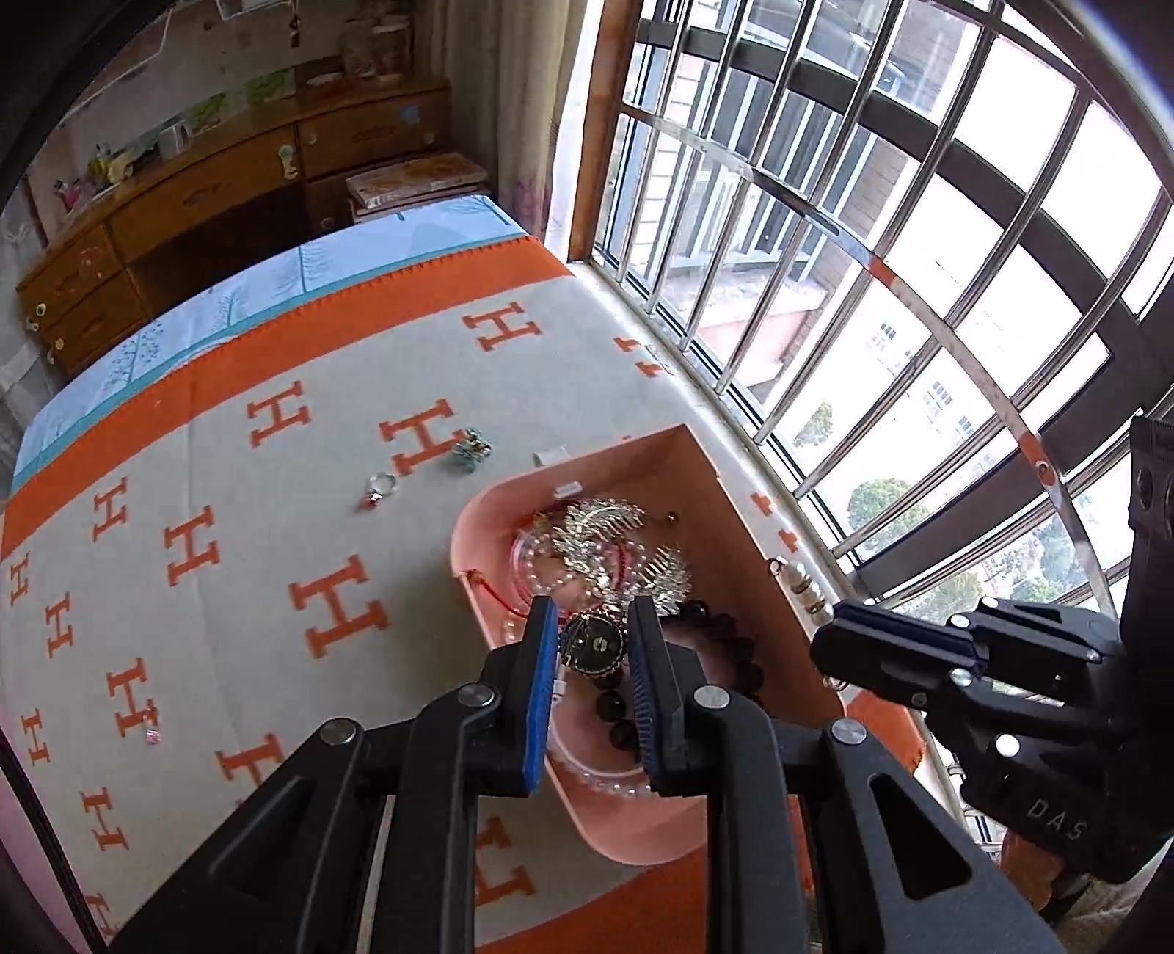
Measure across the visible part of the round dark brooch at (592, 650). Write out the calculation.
True span ≈ 1.9 cm
Endpoints: (592, 611), (592, 679)
Apparent span = 679 − 611 = 68 px
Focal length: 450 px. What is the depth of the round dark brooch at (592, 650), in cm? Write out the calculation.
Depth = focal length × true span ÷ apparent span = 450 × 1.9 ÷ 68 = 12.6 cm
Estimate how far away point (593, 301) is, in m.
0.34
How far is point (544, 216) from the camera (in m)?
0.63
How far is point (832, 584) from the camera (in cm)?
65.2
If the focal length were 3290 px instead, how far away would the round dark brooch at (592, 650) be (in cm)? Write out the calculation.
Depth = focal length × true span ÷ apparent span = 3290 × 1.9 ÷ 68 = 91.9 cm
